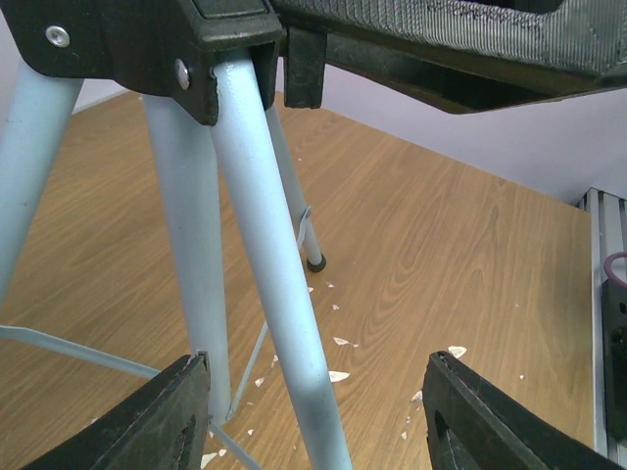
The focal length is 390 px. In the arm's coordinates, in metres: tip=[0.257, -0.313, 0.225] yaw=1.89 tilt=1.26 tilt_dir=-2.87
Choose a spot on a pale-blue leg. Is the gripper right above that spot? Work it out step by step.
Pale-blue leg: pixel (242, 141)
Where the gripper would land: (309, 396)
Offset right in the picture: about -0.022 m
Offset up in the picture: about 0.033 m
Picture right, in the arm's axes = (cos(yaw), sin(yaw)) = (cos(1.89), sin(1.89)) = (-0.314, 0.949)
Picture up, in the arm's axes = (-sin(yaw), cos(yaw)) = (-0.949, -0.314)
Move = offset right * picture right + offset up * picture up = -0.022 * (-0.314, 0.949) + 0.033 * (-0.949, -0.314) = (-0.024, -0.031) m
New position = tip + move = (0.257, -0.313) + (-0.024, -0.031) = (0.233, -0.344) m
Distance to move = sqrt((-0.024)^2 + (-0.031)^2) = 0.039 m
Lined up (within 0.02 m)? 0.039 >= 0.02, so no
